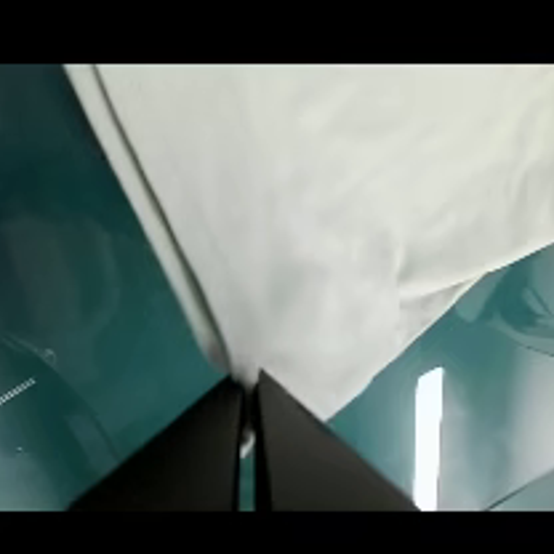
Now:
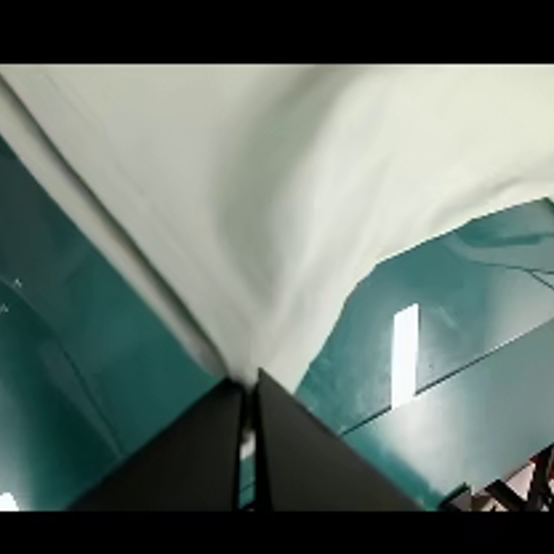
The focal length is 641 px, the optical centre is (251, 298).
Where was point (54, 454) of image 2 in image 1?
out of view
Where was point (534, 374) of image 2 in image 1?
out of view
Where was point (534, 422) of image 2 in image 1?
out of view
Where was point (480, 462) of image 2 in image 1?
out of view
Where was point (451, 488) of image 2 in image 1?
out of view
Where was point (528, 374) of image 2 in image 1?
out of view
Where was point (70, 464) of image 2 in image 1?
out of view
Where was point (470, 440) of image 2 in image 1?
out of view
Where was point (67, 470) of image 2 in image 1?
out of view
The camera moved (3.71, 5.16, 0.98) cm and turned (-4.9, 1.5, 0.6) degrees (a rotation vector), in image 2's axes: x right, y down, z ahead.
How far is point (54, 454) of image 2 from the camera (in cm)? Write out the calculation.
Same point in image 1: out of view, so can't triangulate
Estimated depth ≈ 37.6 cm
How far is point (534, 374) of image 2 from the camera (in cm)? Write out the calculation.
Same point in image 1: out of view, so can't triangulate
Estimated depth ≈ 58.7 cm
